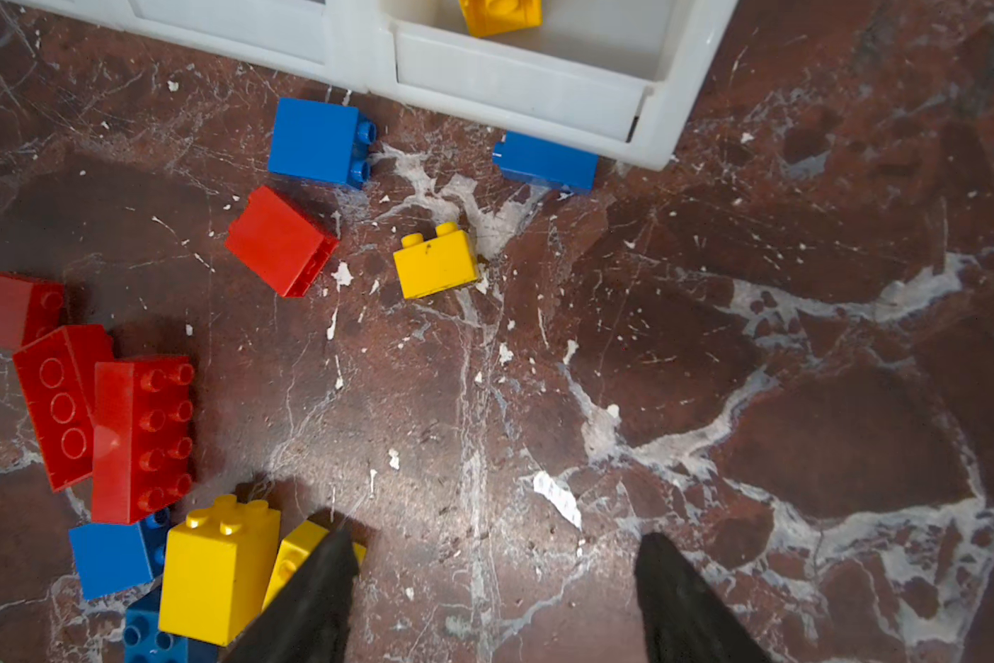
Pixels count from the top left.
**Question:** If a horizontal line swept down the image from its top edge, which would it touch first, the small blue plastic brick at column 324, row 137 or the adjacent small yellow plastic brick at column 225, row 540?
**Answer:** the small blue plastic brick

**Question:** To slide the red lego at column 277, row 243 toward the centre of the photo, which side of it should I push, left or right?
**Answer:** left

